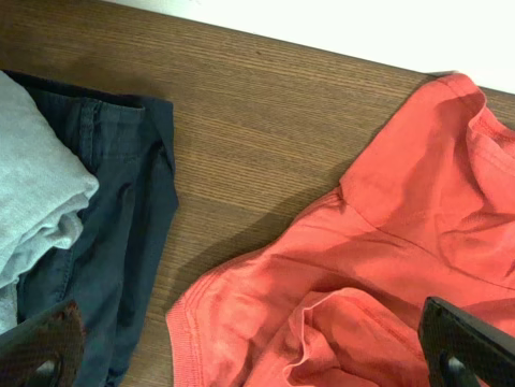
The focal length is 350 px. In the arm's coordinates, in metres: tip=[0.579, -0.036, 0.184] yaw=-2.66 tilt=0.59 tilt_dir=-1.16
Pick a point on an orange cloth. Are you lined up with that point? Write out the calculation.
Orange cloth: pixel (447, 220)
Going straight down, the gripper lands at: (242, 268)
Error right in the image ≈ 0.170 m
Error up in the image ≈ 0.038 m
Image right, in the arm's axes = (cos(yaw), sin(yaw)) = (cos(-2.66), sin(-2.66)) = (-0.886, -0.463)
Image up, in the arm's axes = (-sin(yaw), cos(yaw)) = (0.463, -0.886)
Move = error right × image right + error up × image up = 0.170 × (-0.886, -0.463) + 0.038 × (0.463, -0.886) = (-0.133, -0.112) m
New position = tip + move = (0.579, -0.036) + (-0.133, -0.112) = (0.446, -0.148) m
Length of the move = √((-0.133)² + (-0.112)²) = 0.174 m
Lined up (within 0.02 m)? 0.174 ≥ 0.02, so no
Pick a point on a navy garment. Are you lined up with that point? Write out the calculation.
Navy garment: pixel (114, 128)
Going straight down, the gripper lands at: (242, 268)
Error right in the image ≈ -0.089 m
Error up in the image ≈ 0.096 m
Image right, in the arm's axes = (cos(yaw), sin(yaw)) = (cos(-2.66), sin(-2.66)) = (-0.886, -0.463)
Image up, in the arm's axes = (-sin(yaw), cos(yaw)) = (0.463, -0.886)
Move = error right × image right + error up × image up = -0.089 × (-0.886, -0.463) + 0.096 × (0.463, -0.886) = (0.123, -0.044) m
New position = tip + move = (0.579, -0.036) + (0.123, -0.044) = (0.702, -0.080) m
Length of the move = √(0.123² + (-0.044)²) = 0.131 m
Lined up (within 0.02 m)? 0.131 ≥ 0.02, so no
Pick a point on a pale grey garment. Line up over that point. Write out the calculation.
Pale grey garment: pixel (3, 186)
Going straight down, the gripper lands at: (242, 268)
Error right in the image ≈ -0.136 m
Error up in the image ≈ 0.050 m
Image right, in the arm's axes = (cos(yaw), sin(yaw)) = (cos(-2.66), sin(-2.66)) = (-0.886, -0.463)
Image up, in the arm's axes = (-sin(yaw), cos(yaw)) = (0.463, -0.886)
Move = error right × image right + error up × image up = -0.136 × (-0.886, -0.463) + 0.050 × (0.463, -0.886) = (0.144, 0.019) m
New position = tip + move = (0.579, -0.036) + (0.144, 0.019) = (0.723, -0.017) m
Length of the move = √(0.144² + 0.019²) = 0.145 m
Lined up before the move (within 0.02 m)? 0.145 ≥ 0.02, so no
